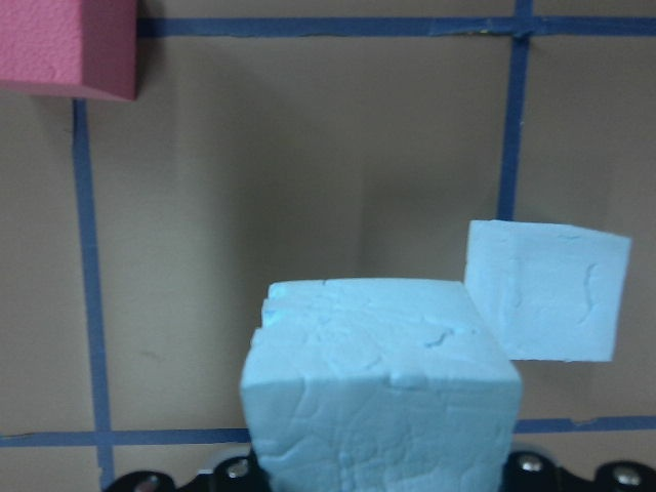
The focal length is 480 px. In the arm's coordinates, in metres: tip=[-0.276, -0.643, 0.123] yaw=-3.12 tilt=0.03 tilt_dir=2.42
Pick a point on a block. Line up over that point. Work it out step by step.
Block: pixel (545, 282)
Going straight down, the gripper lands at: (348, 316)
Offset right in the image ≈ 0.090 m
Offset up in the image ≈ 0.031 m
Image right, in the arm's axes = (cos(yaw), sin(yaw)) = (cos(-3.12), sin(-3.12)) = (-1.000, -0.022)
Image up, in the arm's axes = (-sin(yaw), cos(yaw)) = (0.022, -1.000)
Move = offset right × image right + offset up × image up = 0.090 × (-1.000, -0.022) + 0.031 × (0.022, -1.000) = (-0.089, -0.033) m
New position = tip + move = (-0.276, -0.643) + (-0.089, -0.033) = (-0.365, -0.676) m
Length of the move = √((-0.089)² + (-0.033)²) = 0.095 m
Lined up already (within 0.02 m)? 0.095 ≥ 0.02, so no
